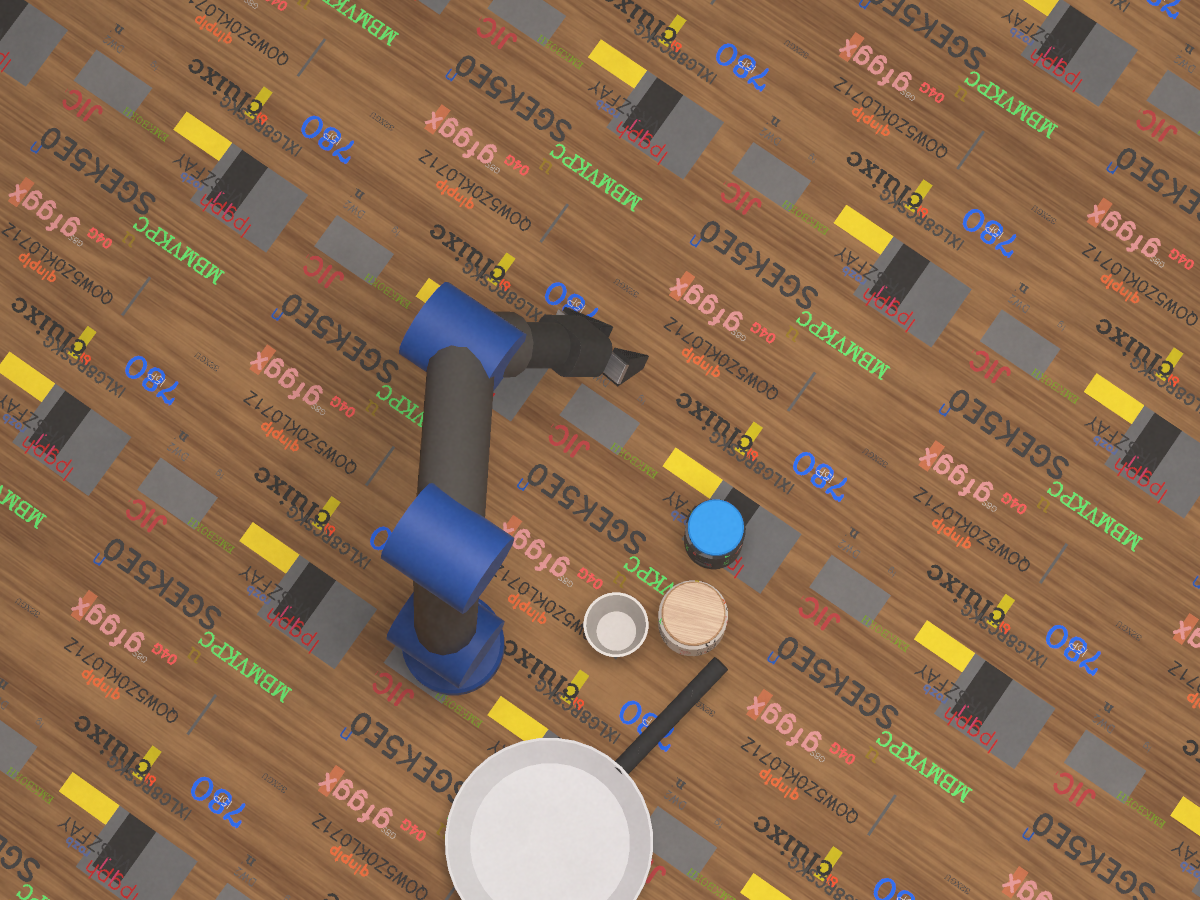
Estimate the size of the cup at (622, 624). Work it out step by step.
Actual size ≈ 7.3 cm
Edges: (584, 624), (647, 624)
Size in the image = 647 - 584 = 63 px
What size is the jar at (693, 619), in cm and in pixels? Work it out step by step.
Actual size ≈ 8.7 cm
Edges: (693, 580), (693, 655)
Size in the image = 655 - 580 = 75 px
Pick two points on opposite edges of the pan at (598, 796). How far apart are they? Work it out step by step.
Actual size ≈ 18.7 cm
Edges: (575, 741), (639, 891)
Size in the image = √((639 - 575)² + (891 - 741)²) = 163 px
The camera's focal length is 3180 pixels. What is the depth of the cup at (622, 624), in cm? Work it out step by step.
Depth = focal length · actual size / size in the image = 3180 · 7.3 / 63 = 368.5 cm
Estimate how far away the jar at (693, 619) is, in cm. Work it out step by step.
Depth = focal length · actual size / size in the image = 3180 · 8.7 / 75 = 368.9 cm
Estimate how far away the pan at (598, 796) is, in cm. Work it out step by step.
Depth = focal length · actual size / size in the image = 3180 · 18.7 / 163 = 364.8 cm
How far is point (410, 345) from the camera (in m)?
3.287
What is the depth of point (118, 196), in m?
3.836
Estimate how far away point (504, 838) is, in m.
3.707
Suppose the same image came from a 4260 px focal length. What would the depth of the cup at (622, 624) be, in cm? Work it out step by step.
Depth = focal length · actual size / size in the image = 4260 · 7.3 / 63 = 493.6 cm
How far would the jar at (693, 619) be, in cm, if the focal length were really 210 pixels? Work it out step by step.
Depth = focal length · actual size / size in the image = 210 · 8.7 / 75 = 24.4 cm
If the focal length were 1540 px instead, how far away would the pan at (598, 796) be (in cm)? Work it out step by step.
Depth = focal length · actual size / size in the image = 1540 · 18.7 / 163 = 176.7 cm
